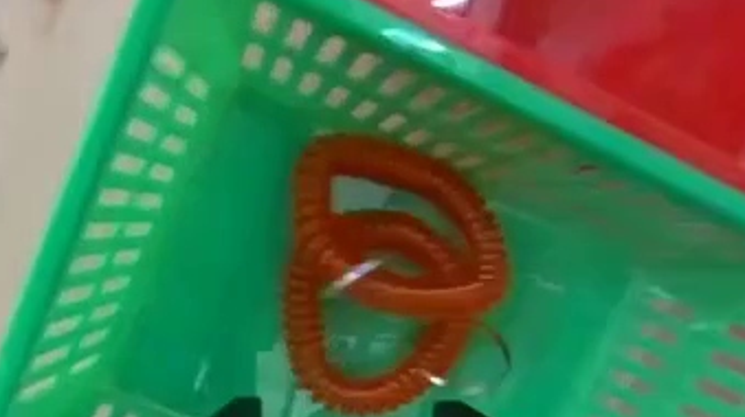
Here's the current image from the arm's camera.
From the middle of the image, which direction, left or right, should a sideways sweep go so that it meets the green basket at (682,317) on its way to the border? Right
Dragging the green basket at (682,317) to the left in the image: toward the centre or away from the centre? Toward the centre
